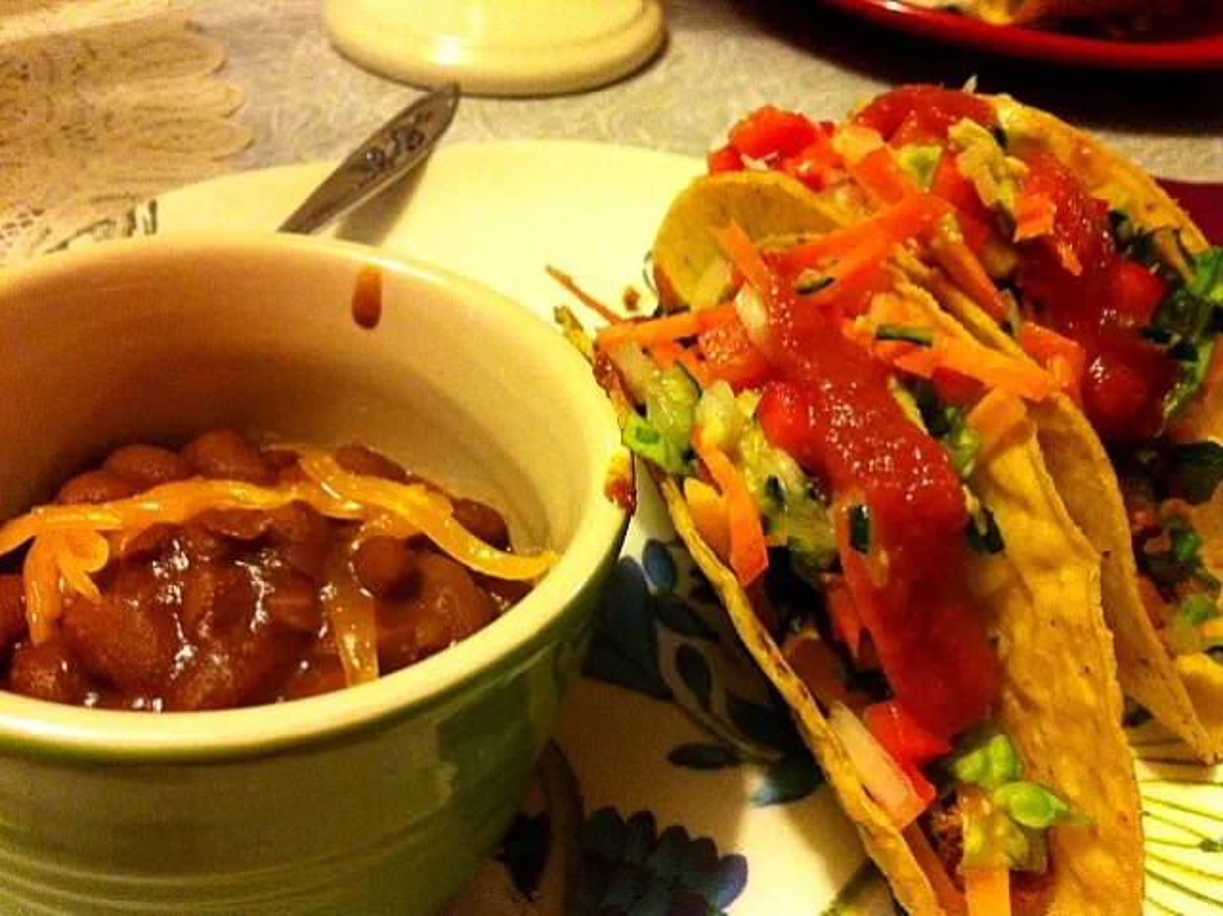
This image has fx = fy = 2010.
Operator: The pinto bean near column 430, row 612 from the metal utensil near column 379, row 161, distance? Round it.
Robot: roughly 17 centimeters
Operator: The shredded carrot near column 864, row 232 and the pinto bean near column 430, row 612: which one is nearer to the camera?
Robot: the pinto bean
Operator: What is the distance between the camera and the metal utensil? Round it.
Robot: roughly 44 centimeters
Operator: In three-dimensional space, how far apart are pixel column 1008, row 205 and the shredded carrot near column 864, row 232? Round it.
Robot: roughly 4 centimeters
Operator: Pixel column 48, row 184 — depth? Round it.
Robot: roughly 47 centimeters
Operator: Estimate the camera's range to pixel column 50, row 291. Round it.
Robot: roughly 31 centimeters
